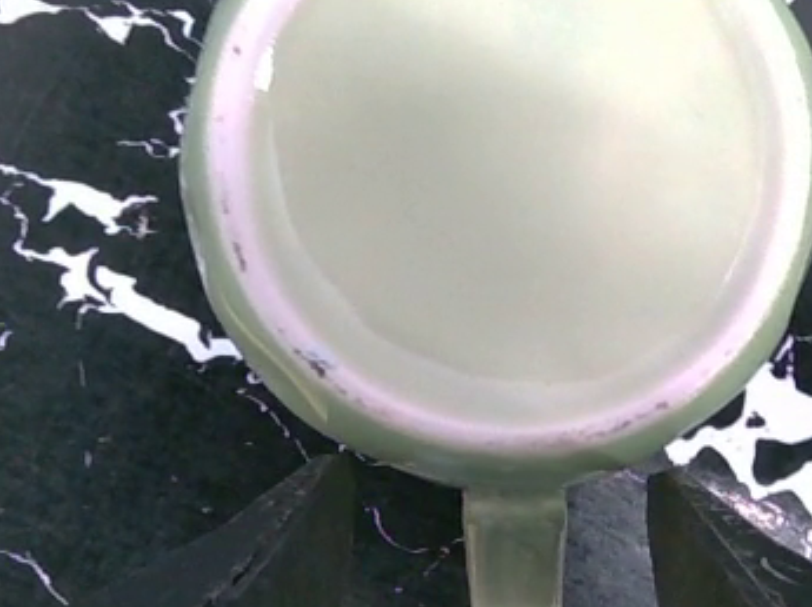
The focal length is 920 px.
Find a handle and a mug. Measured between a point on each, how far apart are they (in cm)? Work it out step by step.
Handle: at (516, 525), depth ≈ 12.7 cm
Mug: at (504, 161), depth ≈ 10.4 cm
Offset in the image plane ≈ 4.5 cm
Depth offset = 12.7 - 10.4 = 2.3 cm
Total distance = √(offset in the image plane² + depth offset²) = √(4.5² + 2.3²) = 5.1 cm
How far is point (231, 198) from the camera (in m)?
0.103
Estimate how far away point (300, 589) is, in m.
0.110
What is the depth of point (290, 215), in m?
0.103
